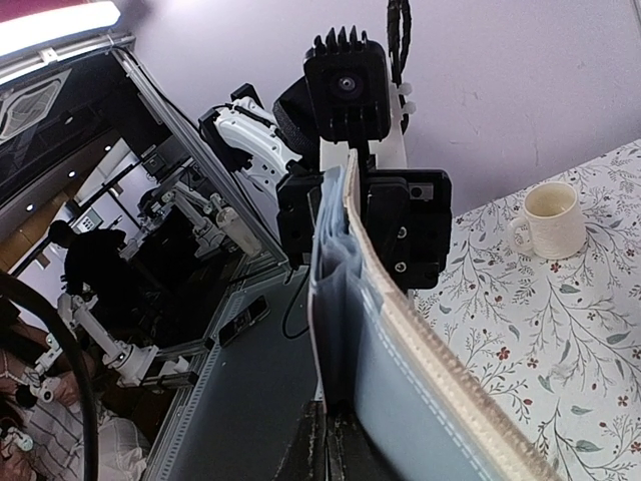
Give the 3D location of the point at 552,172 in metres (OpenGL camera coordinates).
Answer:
(0.517, 0.148, -0.636)

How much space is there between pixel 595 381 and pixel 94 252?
331.4 centimetres

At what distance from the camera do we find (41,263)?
2548mm

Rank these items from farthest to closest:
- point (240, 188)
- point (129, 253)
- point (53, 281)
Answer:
point (129, 253), point (53, 281), point (240, 188)

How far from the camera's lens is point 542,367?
0.345m

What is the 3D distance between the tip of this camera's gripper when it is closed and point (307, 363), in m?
0.541

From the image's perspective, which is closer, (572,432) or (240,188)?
(572,432)

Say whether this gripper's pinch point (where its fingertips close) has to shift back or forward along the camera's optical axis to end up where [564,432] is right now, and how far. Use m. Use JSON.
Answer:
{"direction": "forward", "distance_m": 0.175}

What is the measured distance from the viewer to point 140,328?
9.231 feet

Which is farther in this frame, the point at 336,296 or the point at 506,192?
the point at 506,192

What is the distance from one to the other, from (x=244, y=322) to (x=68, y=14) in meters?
0.786

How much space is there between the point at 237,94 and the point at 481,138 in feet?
1.605

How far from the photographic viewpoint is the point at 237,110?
1.393ft

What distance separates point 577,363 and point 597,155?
1.744 feet

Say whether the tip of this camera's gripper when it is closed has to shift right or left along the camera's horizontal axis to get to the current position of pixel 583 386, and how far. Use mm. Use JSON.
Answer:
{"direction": "right", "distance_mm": 304}

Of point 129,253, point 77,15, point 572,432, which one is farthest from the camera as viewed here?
point 129,253

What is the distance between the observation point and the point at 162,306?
3.273 metres

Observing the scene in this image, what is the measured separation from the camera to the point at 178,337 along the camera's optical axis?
2.815m

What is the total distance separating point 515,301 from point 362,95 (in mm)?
432

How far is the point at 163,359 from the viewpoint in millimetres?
930

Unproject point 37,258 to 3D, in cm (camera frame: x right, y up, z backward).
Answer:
(-276.7, -18.6, -252.4)

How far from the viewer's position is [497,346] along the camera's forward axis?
1.347ft

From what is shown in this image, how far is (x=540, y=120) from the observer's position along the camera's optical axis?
22.80 inches

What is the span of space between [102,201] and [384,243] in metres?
4.020

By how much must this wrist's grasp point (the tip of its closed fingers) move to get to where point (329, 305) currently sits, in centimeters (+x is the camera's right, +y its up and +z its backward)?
(0.0, 3.7, 1.5)

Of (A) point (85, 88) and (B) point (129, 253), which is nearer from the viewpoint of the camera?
(B) point (129, 253)

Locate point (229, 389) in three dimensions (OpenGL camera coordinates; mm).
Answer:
(-197, -323, -669)
